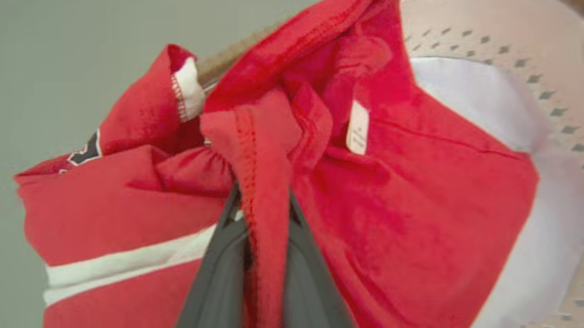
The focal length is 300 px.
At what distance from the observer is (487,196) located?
185mm

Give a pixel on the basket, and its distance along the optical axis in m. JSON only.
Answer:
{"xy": [581, 97], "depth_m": 0.170}

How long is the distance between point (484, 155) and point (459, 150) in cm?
1.6

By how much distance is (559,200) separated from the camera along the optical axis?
0.644 feet

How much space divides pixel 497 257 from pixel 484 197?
0.111 ft

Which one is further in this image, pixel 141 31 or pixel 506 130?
pixel 141 31

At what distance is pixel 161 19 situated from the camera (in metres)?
0.305

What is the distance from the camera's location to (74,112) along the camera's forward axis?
288 millimetres

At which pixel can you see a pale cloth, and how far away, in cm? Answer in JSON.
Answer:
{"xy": [540, 229], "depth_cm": 20.0}

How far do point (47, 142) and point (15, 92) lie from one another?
0.245ft

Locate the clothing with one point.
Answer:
(413, 193)

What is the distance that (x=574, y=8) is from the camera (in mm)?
156

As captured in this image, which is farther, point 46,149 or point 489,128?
point 46,149

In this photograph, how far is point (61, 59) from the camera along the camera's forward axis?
0.965 ft

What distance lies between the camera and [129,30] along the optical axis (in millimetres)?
302

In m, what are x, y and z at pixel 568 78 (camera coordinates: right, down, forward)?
(0.151, -0.047, 0.172)

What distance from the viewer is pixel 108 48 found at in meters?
0.298

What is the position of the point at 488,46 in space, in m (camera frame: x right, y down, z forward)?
(0.125, -0.076, 0.200)

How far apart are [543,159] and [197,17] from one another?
322 millimetres
